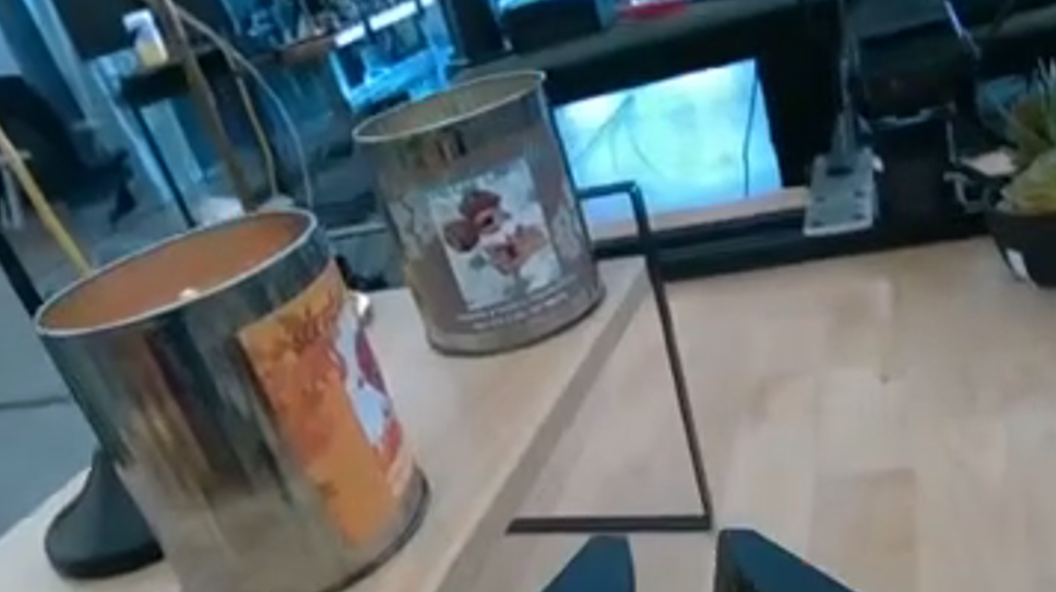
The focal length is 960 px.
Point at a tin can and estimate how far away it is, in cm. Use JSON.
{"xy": [205, 338], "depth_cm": 21.6}
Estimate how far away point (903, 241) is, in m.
0.71
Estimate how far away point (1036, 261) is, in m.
0.59
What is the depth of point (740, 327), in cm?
66.7
